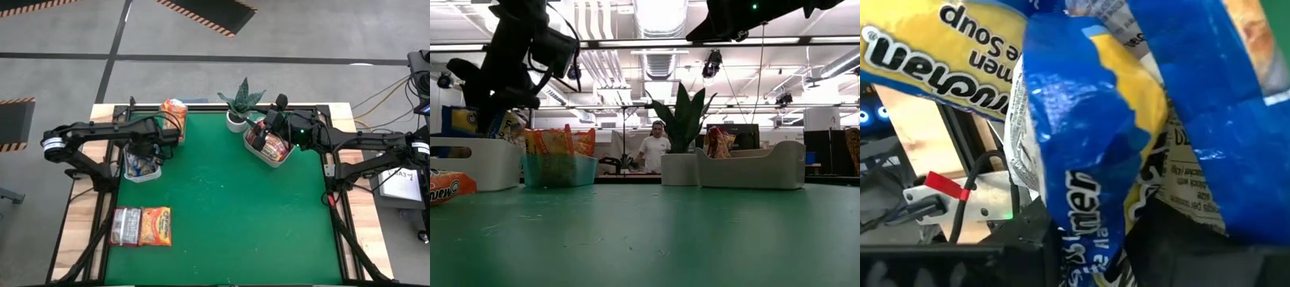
the yellow-and-blue packets at (1130, 152) in-plane end effector correction: 0 cm right, 3 cm up
